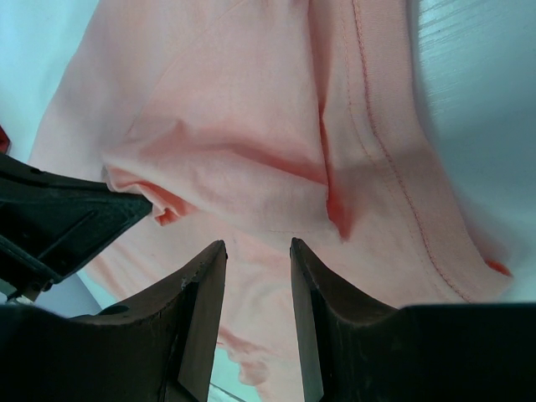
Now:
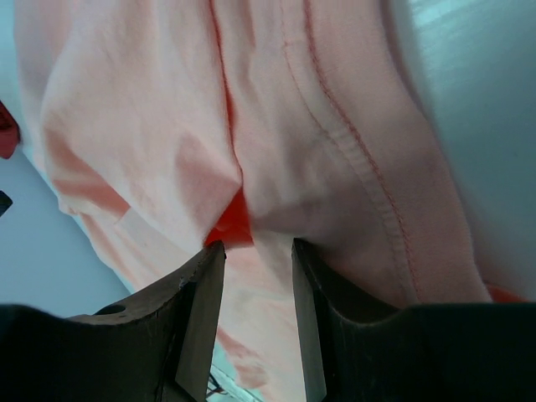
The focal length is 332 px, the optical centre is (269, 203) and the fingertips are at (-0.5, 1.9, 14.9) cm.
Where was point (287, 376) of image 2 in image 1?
[295, 368]
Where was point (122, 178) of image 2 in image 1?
[185, 182]
